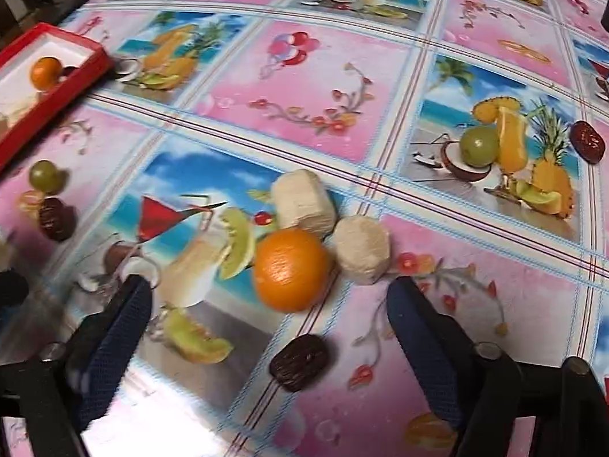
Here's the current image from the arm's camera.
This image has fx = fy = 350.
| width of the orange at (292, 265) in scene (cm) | 3 |
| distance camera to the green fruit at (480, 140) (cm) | 17 |
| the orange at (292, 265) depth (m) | 0.14 |
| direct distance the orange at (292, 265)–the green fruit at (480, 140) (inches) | 5 |
